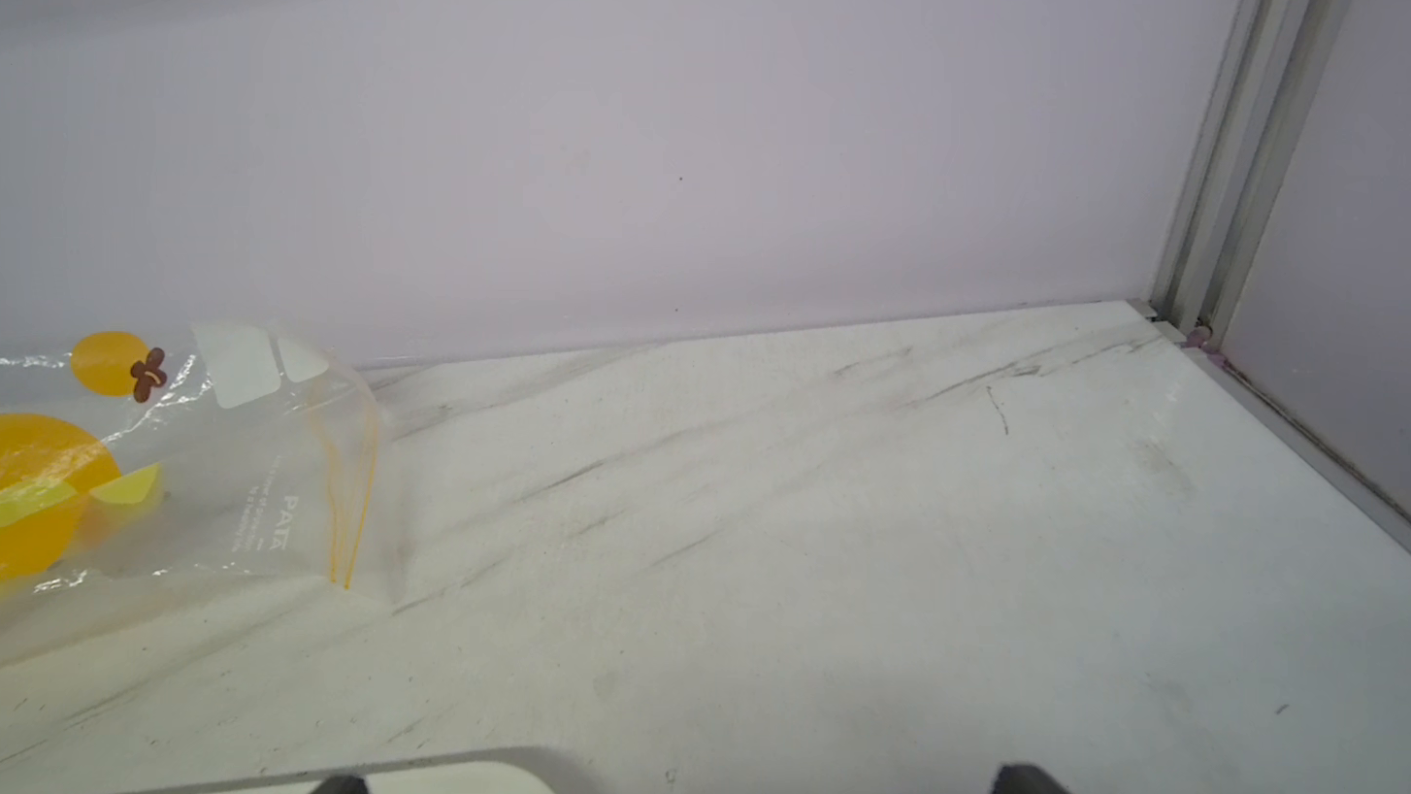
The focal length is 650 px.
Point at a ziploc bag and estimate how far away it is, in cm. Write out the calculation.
Position in the image: (117, 481)
Opposite edges: (58, 350), (90, 632)
Apparent size = √((90 − 58)² + (632 − 350)²) = 284 px
Actual size ≈ 11.5 cm
Depth = focal length × actual size ÷ apparent size = 650 × 11.5 ÷ 284 = 26.3 cm
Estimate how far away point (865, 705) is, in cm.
20.7
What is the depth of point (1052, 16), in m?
0.337
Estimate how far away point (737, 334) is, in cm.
43.6
